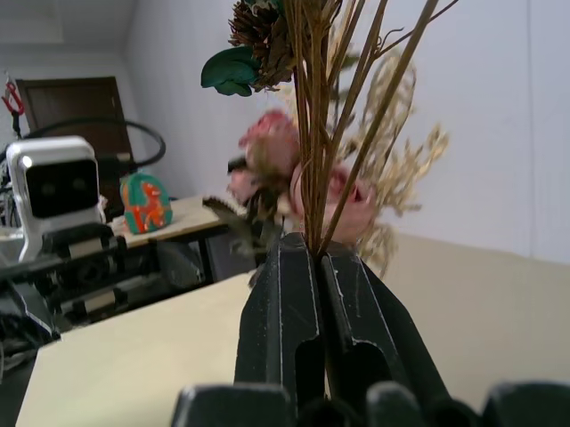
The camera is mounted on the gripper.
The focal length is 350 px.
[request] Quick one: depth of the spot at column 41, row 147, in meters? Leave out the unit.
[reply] 0.210
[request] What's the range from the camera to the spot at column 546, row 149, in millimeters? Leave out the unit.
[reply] 532
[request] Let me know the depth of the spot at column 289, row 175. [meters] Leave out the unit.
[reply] 0.166
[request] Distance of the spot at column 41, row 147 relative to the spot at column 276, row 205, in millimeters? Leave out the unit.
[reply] 152
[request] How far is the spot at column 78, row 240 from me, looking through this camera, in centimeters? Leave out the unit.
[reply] 21.3
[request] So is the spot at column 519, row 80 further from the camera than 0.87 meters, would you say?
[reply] Nope
